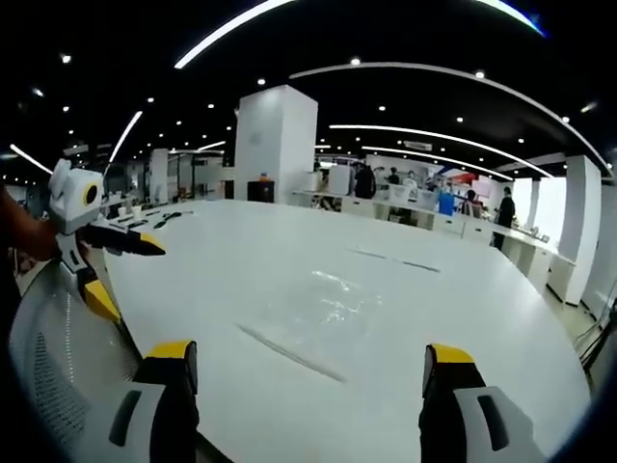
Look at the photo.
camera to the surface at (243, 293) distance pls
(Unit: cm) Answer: 35.9cm
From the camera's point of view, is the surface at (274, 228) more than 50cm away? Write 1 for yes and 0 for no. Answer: 1
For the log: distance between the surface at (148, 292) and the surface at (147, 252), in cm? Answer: 13.6cm
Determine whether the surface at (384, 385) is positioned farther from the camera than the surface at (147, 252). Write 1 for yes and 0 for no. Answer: 0
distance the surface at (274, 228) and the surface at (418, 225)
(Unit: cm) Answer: 443.4cm
